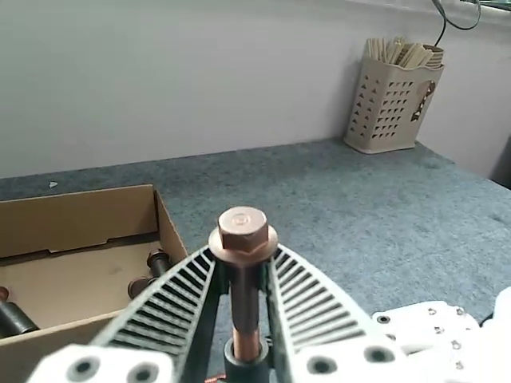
[request] I'm curious how wide the bare bolt at (x=243, y=223) is. Measure in centimetres.
[reply] 1.4 centimetres
[request] Estimate the camera's range to the copper bolt at (x=243, y=241). Measure in centimetres.
[reply] 10.2 centimetres
[request] Figure out whether the bare bolt at (x=243, y=223) or the cardboard box is nearer the camera.
[reply] the bare bolt
